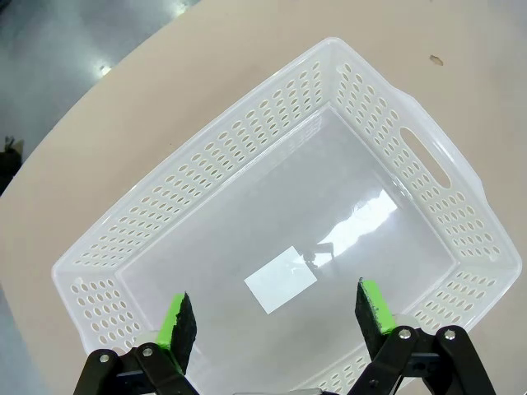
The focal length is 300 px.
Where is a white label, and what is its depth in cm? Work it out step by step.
Pixel: (280, 280)
Opposite edges: (255, 298), (304, 263)
Apparent span = √((304 - 255)² + (298 - 263)²) = 60 px
Real span ≈ 5.1 cm
Distance = focal length · real span / apparent span = 300 · 5.1 / 60 = 25.5 cm
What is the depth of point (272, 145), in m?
0.263
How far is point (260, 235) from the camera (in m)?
0.253
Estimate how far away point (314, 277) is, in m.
0.245
